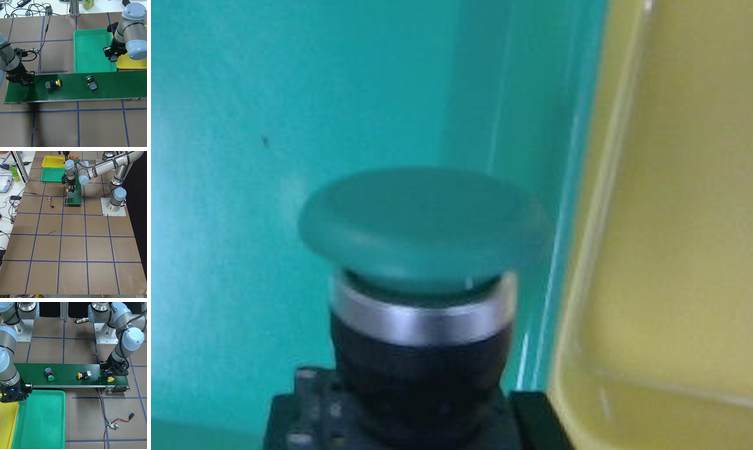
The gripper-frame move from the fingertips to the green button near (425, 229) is 0.001 metres to the right, 0.047 metres up and 0.024 metres back.
